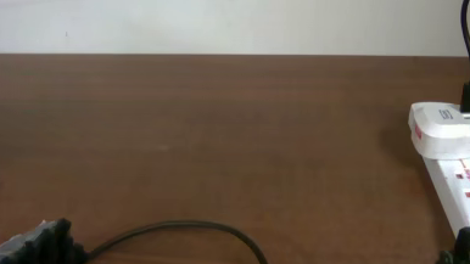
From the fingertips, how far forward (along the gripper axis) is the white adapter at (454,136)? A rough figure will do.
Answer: Roughly 0.22 meters ahead of the tips.
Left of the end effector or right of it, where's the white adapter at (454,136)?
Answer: Right, I think.
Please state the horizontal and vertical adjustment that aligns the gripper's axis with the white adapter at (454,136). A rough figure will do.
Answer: You'd move 0.16 meters right and 0.10 meters down.
